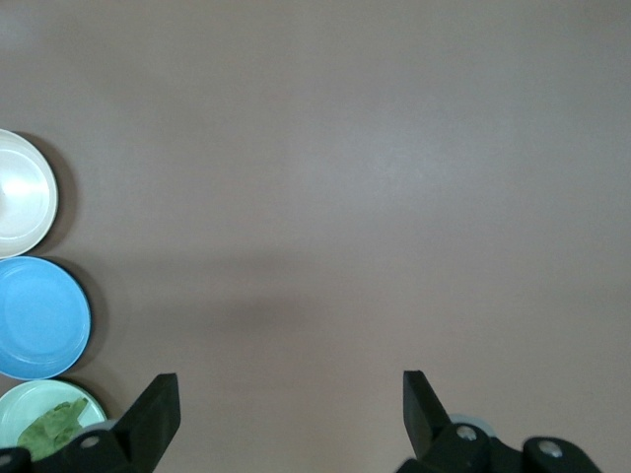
What's the 3D distance point (x=4, y=283) to point (x=127, y=439) (millimeters)? No need to be exact.
=> About 671 mm
Compute the depth of point (x=545, y=49) in camera coordinates. I need it in millimeters. No need to be exact.
=> About 565 mm
Camera distance of the lettuce at (x=54, y=427) (millimeters)? No need to be exact.
=> About 604 mm
